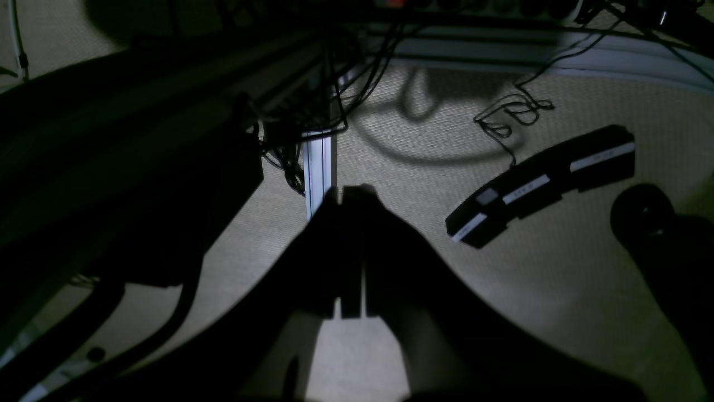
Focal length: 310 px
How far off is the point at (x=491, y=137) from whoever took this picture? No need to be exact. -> 52 cm
